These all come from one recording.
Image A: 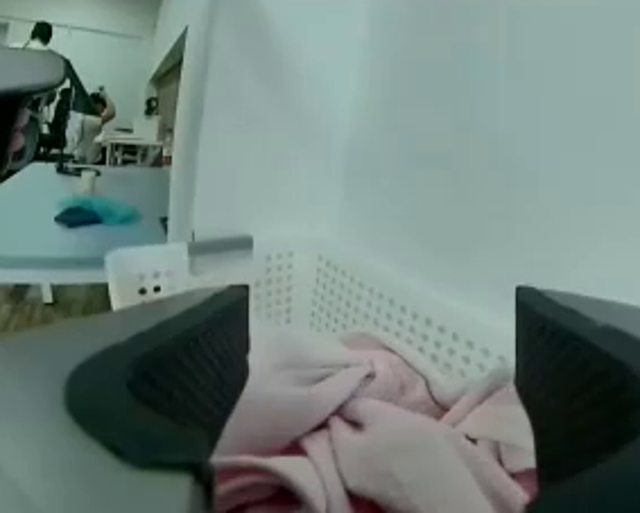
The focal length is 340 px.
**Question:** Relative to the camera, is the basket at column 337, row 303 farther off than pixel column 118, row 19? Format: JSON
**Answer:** {"value": false}

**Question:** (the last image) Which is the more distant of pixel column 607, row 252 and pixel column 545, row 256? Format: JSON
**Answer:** {"value": "pixel column 545, row 256"}

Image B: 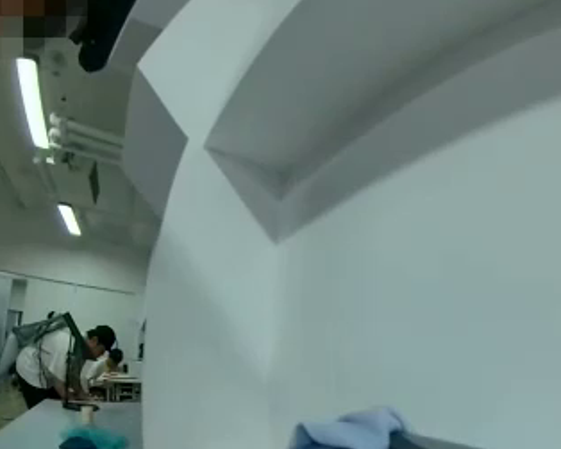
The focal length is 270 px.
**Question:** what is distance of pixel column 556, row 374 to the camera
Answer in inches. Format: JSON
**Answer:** {"value_in": 3.5}

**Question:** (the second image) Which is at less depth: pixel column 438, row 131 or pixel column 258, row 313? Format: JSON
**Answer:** {"value": "pixel column 438, row 131"}

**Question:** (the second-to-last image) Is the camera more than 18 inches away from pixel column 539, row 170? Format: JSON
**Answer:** {"value": false}

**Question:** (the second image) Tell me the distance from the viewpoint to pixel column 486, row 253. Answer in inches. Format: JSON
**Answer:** {"value_in": 6.5}

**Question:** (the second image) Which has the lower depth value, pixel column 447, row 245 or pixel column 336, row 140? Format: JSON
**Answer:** {"value": "pixel column 447, row 245"}

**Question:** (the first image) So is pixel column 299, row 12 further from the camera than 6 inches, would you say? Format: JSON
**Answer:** {"value": true}

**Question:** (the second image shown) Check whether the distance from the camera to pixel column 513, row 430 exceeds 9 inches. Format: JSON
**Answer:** {"value": false}

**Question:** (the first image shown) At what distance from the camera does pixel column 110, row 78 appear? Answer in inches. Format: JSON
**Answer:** {"value_in": 161.1}

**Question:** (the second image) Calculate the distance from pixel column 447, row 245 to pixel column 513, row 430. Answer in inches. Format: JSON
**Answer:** {"value_in": 6.2}

